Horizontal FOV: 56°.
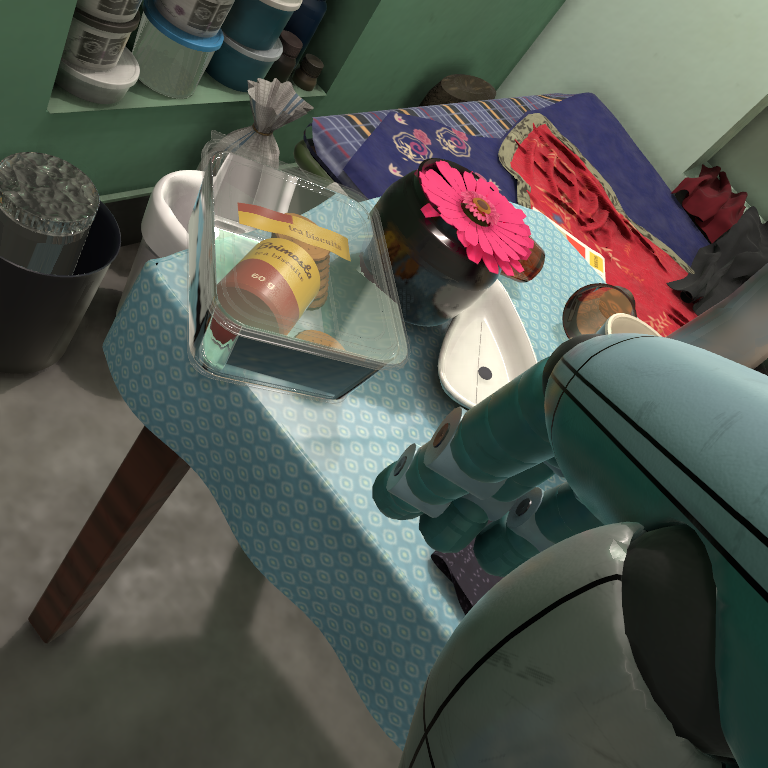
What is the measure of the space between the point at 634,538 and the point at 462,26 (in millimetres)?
1621

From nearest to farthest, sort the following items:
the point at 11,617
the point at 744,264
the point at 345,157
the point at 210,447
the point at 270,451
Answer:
the point at 270,451 → the point at 210,447 → the point at 11,617 → the point at 345,157 → the point at 744,264

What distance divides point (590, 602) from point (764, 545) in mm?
20

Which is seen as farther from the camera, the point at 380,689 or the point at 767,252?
the point at 767,252

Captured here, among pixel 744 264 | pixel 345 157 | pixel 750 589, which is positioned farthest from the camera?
pixel 744 264

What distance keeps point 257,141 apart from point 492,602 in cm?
117.4

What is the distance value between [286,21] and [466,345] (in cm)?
81.0

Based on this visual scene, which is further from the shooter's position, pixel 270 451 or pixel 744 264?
pixel 744 264

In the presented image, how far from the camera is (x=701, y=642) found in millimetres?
77

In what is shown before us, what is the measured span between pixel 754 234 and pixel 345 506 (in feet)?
5.62

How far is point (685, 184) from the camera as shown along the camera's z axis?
5.706ft

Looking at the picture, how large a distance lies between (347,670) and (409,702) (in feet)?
0.16

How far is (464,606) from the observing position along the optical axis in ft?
1.38

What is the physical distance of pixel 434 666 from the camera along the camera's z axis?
4.04 inches

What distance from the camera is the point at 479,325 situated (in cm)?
59.8

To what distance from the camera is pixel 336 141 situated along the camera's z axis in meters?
1.09

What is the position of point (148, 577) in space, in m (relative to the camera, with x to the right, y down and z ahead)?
(-0.319, 0.262, 0.971)

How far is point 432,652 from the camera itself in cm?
41.1

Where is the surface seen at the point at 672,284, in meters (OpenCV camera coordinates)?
(0.595, -0.205, 1.478)

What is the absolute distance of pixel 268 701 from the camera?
964 mm

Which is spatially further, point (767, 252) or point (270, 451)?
point (767, 252)

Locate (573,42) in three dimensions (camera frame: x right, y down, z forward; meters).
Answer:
(0.475, -0.857, 1.799)

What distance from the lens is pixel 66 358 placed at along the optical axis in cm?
109.4
